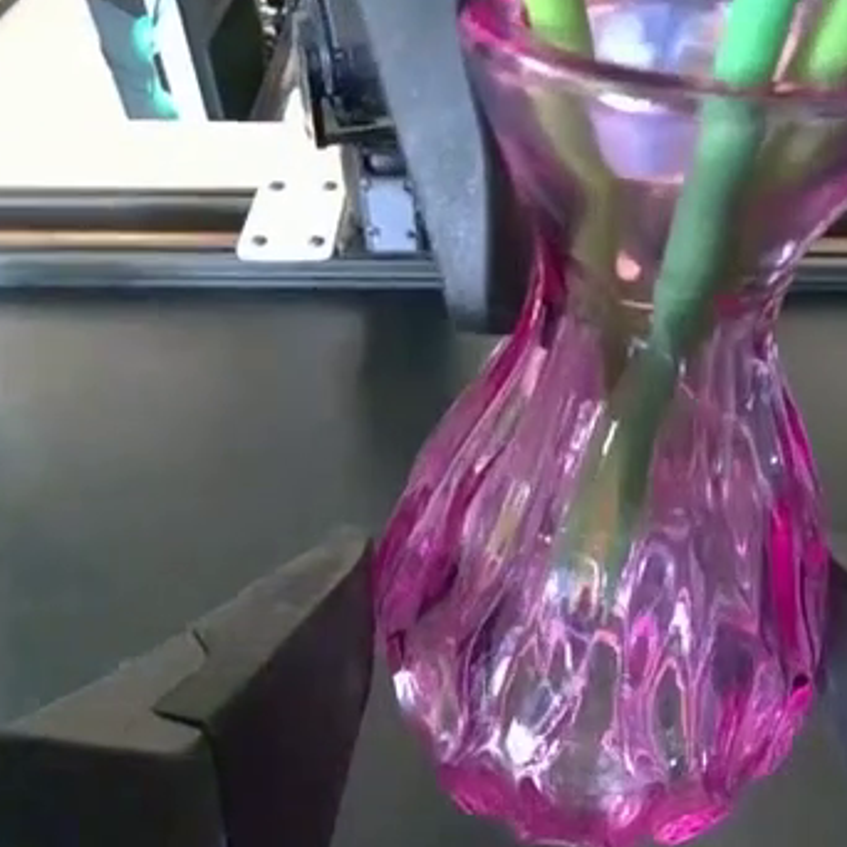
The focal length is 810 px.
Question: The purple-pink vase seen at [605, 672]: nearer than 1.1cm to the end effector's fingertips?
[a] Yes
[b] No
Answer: b

